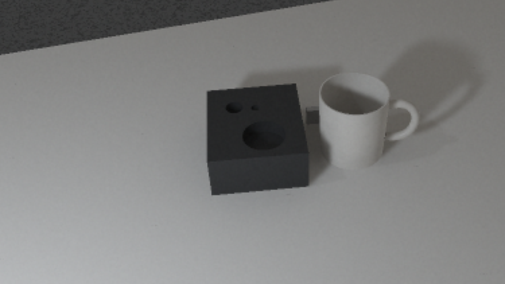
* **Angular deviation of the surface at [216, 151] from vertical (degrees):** 90
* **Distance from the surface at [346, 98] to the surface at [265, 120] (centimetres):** 10.6
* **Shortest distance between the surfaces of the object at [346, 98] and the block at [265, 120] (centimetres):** 2.0
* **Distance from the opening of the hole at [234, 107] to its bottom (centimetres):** 1.4
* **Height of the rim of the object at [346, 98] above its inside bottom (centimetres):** 8.1
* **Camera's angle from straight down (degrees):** 48
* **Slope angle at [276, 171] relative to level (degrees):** 90
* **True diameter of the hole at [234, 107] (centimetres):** 2.1
